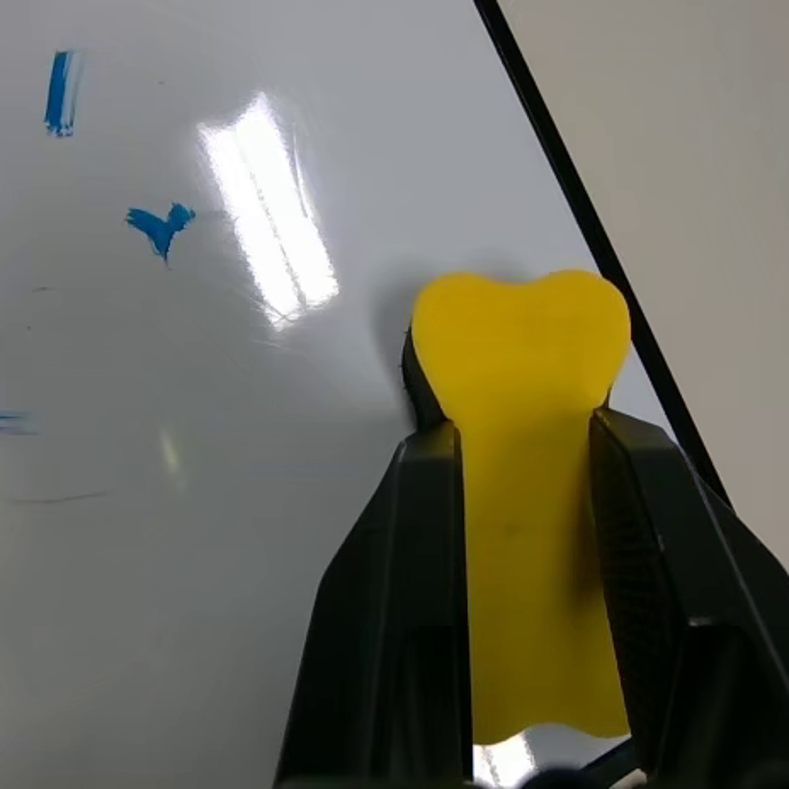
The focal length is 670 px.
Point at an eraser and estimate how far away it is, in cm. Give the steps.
Position in the image: (522, 415)
Endpoints: (519, 282), (533, 724)
Size in the image = √((533 - 519)² + (724 - 282)²) = 442 px
Actual size ≈ 6.3 cm
Depth = focal length · actual size / size in the image = 670 · 6.3 / 442 = 9.5 cm
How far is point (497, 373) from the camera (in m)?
0.099
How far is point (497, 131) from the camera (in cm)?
12.0
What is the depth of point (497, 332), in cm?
10.0
